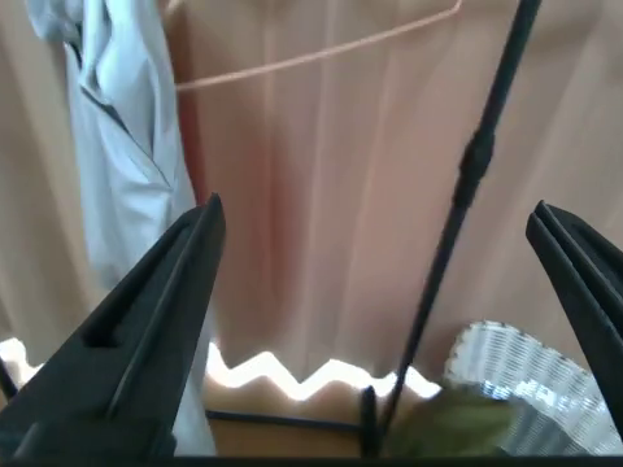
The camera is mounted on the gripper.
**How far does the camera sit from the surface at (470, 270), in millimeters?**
roughly 941 millimeters

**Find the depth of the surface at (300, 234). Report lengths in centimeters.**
roughly 86.3 centimeters

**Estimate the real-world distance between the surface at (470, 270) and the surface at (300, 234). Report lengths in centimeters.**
roughly 40.1 centimeters

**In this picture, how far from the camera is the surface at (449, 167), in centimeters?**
roughly 76.7 centimeters

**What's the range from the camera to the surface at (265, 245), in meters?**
roughly 0.880 meters

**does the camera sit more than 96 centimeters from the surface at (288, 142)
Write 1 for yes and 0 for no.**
0

